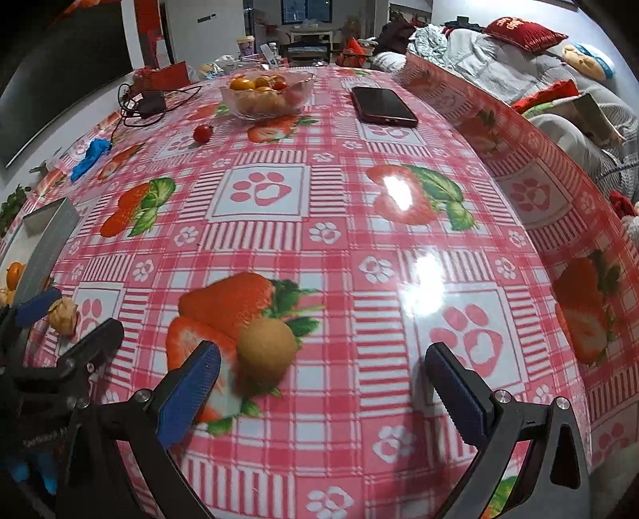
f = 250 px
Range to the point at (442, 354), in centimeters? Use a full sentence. The depth of the point at (442, 354) is 9.2 cm.
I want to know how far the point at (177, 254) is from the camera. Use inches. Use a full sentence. From the viewpoint of this photo, the point at (177, 254) is 5.7 in away.
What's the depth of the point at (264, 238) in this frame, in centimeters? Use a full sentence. The point at (264, 238) lies at roughly 15.1 cm from the camera.
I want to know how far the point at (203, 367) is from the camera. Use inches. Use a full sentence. The camera sees the point at (203, 367) at a depth of 3.4 in.
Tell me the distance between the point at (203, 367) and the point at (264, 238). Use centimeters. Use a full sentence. In the real scene, the point at (203, 367) and the point at (264, 238) are separated by 8.9 cm, point to point.
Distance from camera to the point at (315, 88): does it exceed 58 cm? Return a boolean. false
